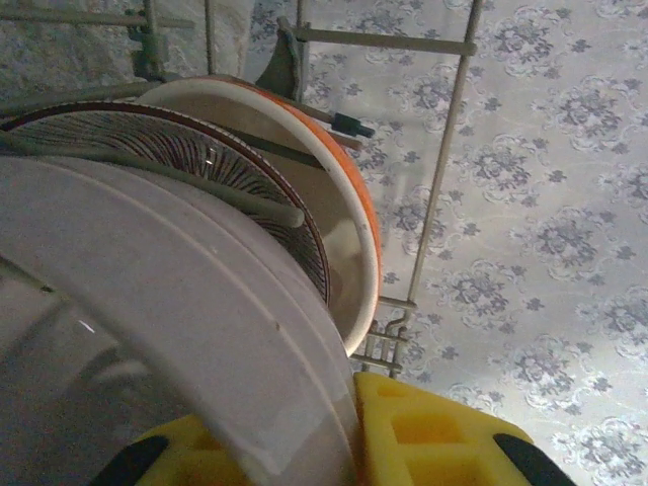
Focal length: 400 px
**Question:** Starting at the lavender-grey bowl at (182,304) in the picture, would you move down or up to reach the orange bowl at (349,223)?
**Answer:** up

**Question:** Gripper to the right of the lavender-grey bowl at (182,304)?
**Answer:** yes

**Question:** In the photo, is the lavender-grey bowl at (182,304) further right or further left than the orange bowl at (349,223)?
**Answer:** left

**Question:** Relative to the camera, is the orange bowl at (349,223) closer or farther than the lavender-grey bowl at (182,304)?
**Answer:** farther

